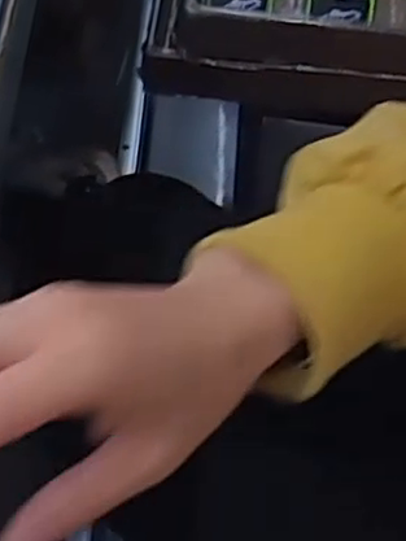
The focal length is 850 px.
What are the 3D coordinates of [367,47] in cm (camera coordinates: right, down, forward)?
(11.9, -16.2, 60.0)

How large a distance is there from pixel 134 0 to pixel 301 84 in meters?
1.120

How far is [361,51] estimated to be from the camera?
23.76 inches

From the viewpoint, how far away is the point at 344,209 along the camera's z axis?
1.116ft

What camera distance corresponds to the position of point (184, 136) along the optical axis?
1305 millimetres

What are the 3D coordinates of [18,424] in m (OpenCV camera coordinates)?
(-0.050, 0.041, 0.233)

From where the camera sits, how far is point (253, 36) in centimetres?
60.5

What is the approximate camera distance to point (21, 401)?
23.6 cm

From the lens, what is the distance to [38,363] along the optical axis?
240mm

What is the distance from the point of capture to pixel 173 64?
643 millimetres

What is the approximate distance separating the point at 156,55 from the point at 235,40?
2.66 inches

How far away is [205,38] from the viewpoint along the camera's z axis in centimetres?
61.1

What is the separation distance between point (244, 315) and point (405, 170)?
10.5 centimetres

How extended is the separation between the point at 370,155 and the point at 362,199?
0.020 metres

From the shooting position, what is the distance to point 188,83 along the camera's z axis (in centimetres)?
66.1

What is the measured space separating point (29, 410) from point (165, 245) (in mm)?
704

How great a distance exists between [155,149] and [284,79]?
0.686 meters

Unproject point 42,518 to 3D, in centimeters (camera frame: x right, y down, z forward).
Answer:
(-4.6, 7.1, 25.0)
